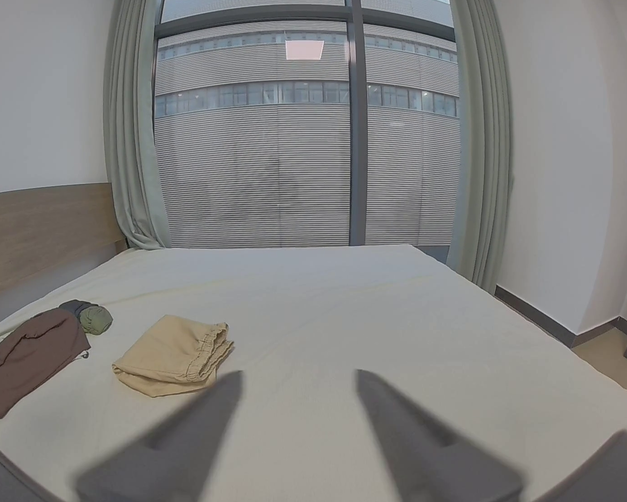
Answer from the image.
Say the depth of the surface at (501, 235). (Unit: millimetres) 1434 mm
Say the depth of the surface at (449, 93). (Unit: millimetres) 1346 mm
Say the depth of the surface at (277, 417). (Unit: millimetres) 363 mm
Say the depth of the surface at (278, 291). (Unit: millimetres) 855 mm
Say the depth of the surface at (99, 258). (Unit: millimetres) 1066 mm
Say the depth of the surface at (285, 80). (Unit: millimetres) 1340 mm
